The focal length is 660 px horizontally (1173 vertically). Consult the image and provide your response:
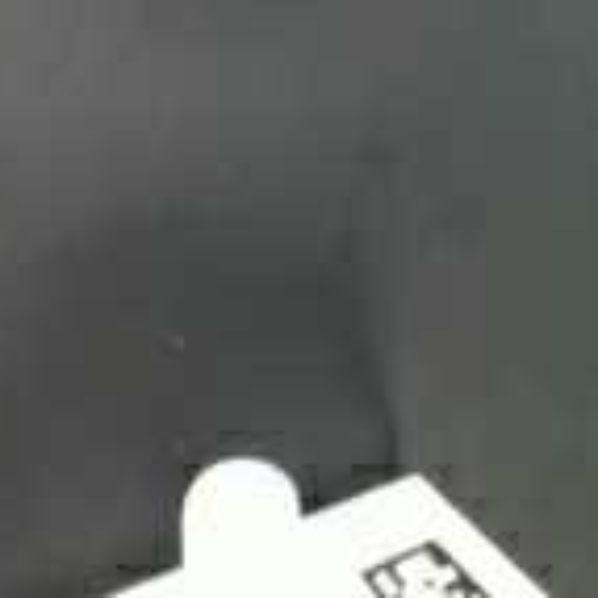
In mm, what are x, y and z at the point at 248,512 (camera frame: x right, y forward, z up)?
(-9, 113, -21)

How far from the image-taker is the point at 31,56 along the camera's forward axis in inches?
4.29

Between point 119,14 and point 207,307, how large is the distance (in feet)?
0.114

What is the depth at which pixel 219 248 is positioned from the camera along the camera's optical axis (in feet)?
0.425

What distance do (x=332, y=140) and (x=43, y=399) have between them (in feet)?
0.209

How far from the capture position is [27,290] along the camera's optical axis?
0.113 metres

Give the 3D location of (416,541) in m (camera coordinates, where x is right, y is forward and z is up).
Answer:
(0.025, 0.138, -0.029)

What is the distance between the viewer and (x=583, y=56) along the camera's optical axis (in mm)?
173

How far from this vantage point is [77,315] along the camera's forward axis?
0.118 metres

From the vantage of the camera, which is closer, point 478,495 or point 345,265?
point 345,265

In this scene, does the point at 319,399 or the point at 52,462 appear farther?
the point at 319,399

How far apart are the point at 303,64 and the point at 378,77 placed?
19mm

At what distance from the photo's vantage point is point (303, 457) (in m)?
0.146

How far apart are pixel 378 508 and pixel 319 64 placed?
56mm

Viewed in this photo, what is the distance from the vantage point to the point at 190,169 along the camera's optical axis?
125 millimetres

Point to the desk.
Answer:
(236, 156)

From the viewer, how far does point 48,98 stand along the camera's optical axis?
11.1 centimetres

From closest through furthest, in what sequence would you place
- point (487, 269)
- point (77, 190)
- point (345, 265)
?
point (77, 190)
point (345, 265)
point (487, 269)
